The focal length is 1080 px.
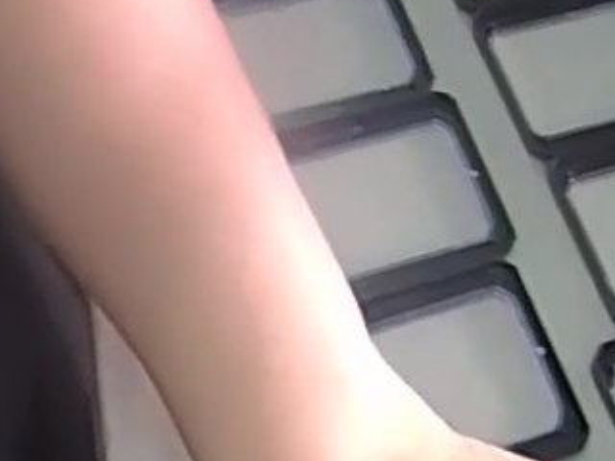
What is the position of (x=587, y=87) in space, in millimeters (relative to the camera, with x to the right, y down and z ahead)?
(102, -52, 388)

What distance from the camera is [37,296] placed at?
1.041 feet

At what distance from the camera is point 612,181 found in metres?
0.37

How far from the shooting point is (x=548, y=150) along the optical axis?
1.244ft

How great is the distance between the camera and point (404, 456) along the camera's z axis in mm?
257

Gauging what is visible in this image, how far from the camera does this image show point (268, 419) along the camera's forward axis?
0.26 metres

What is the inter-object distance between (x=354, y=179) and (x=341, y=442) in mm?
133

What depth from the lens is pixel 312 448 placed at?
25.2 centimetres

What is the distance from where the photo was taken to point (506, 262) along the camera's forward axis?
35.7 cm

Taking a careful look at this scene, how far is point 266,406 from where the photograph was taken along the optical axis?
25.6 centimetres

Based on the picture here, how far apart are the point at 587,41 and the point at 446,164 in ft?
0.26

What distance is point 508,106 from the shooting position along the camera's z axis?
0.39 meters

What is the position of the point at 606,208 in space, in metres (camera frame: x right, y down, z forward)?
(0.103, -0.008, 0.369)

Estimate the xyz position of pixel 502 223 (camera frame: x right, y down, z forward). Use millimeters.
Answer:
(67, -2, 368)
